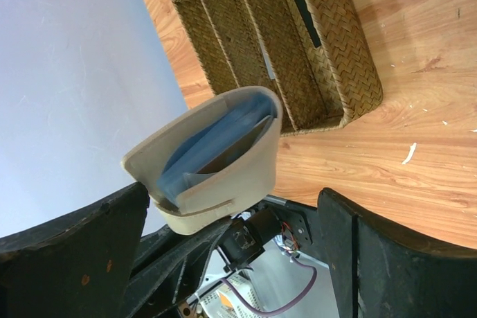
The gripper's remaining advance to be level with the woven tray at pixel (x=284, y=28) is 265mm.
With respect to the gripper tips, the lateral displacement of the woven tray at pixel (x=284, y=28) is 55mm to the right.
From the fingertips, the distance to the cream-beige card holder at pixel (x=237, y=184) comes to 5mm.
